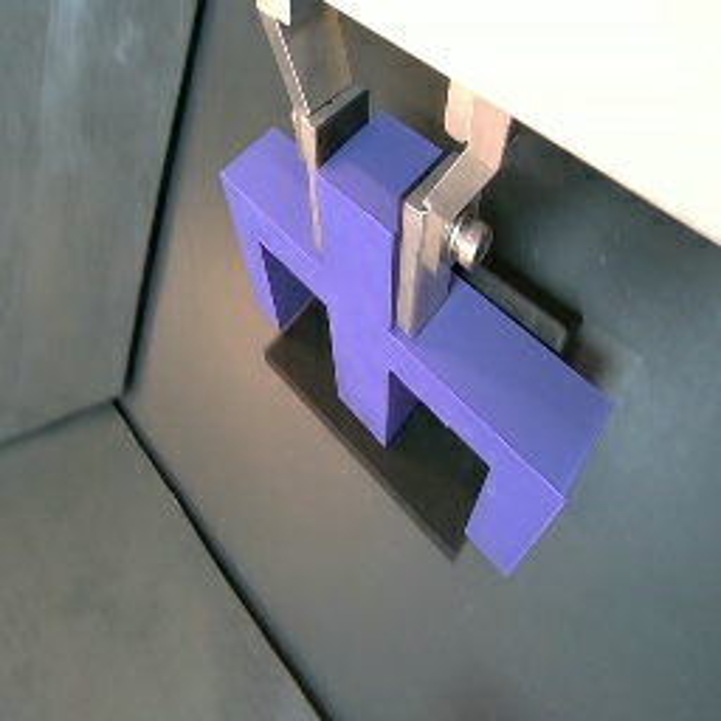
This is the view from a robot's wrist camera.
Operator: Distance of the base plate at (x=316, y=375) from the lens?
Robot: Somewhere near 220 millimeters.
Operator: The purple stem at (x=353, y=283) is how far from the camera?
Robot: The depth is 147 millimeters.
Operator: Out of point (x=604, y=356) and point (x=187, y=139), which one is the farther away?
Robot: The more distant is point (x=187, y=139).
Operator: closest to cam between point (x=499, y=77) and point (x=404, y=488)?
Robot: That would be point (x=499, y=77).
Operator: So how far away from us is point (x=108, y=274) in this picture?
Robot: Looks like 326 millimeters.
Operator: Please tell me the depth of point (x=457, y=367) as seen from the camera.
Robot: Estimated at 138 millimeters.
Operator: At what distance from the camera does point (x=392, y=246) appear?
Robot: The camera is 121 millimeters from point (x=392, y=246).
